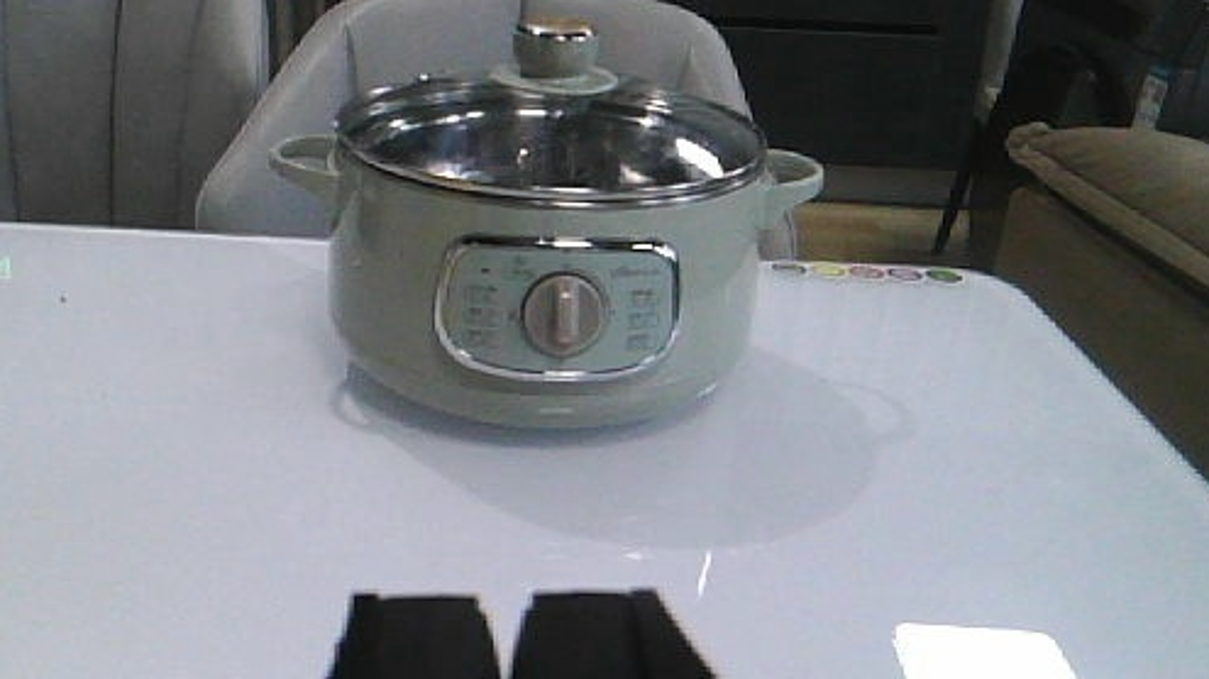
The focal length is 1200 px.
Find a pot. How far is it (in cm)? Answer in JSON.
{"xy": [553, 216], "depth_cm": 56.3}
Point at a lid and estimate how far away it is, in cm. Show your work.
Pixel: (580, 135)
Edges: (357, 100), (756, 128)
Size in pixels = √((756 - 357)² + (128 - 100)²) = 400 px
True size ≈ 22.6 cm
Depth = focal length · true size / size in pixels = 1200 · 22.6 / 400 = 67.8 cm
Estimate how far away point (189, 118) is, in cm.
143.5
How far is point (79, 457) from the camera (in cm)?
60.3
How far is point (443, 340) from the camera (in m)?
0.59
